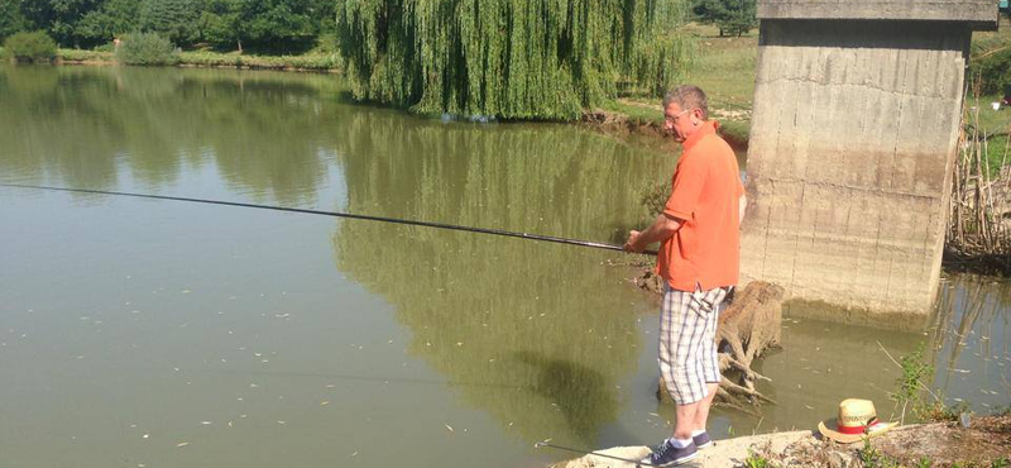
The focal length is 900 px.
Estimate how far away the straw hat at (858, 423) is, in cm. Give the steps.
Edges: (817, 429), (898, 423)
True size: about 39.3 cm
Apparent size = sqrt((898 - 817)^2 + (429 - 423)^2) = 81 px
Distance from the camera = focal length * true size / apparent size = 900 * 39.3 / 81 = 436.7 cm
